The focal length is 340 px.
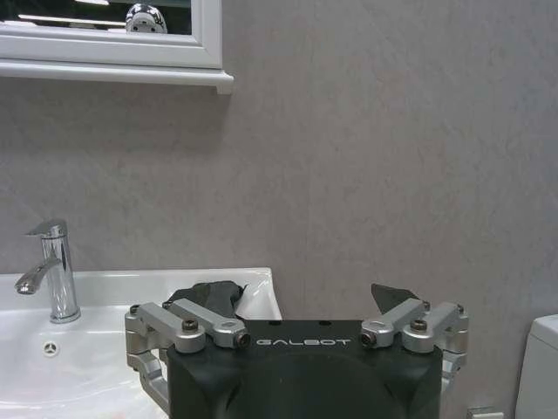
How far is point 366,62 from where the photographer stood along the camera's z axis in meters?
0.67

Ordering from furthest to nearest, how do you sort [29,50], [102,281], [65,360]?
1. [102,281]
2. [65,360]
3. [29,50]

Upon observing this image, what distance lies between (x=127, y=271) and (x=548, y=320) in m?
0.96

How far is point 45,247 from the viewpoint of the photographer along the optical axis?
1.867 feet

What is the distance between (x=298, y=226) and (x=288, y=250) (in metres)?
0.06

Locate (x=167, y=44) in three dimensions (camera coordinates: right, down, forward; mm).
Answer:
(-167, -259, 524)

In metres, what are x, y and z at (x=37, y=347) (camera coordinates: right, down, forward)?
(-0.403, 0.231, 0.568)

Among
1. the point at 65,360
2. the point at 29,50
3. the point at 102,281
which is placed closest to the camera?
the point at 29,50

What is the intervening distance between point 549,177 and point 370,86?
1.553ft

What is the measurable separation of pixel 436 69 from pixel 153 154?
59.4cm

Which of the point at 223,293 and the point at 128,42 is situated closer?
the point at 128,42

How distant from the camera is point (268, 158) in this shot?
0.69 meters

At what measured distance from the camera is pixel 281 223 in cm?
71.4

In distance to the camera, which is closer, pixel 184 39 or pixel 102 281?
pixel 184 39

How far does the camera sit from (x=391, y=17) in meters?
0.66

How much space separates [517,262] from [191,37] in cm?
85.0

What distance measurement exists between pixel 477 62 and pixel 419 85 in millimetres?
133

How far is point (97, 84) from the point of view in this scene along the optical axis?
2.014ft

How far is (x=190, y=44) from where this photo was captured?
1.737 ft

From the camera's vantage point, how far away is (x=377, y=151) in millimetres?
709

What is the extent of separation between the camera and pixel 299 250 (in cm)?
73.0

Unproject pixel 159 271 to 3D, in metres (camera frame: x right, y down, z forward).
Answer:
(-0.238, 0.124, 0.692)

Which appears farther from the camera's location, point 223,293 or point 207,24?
point 223,293
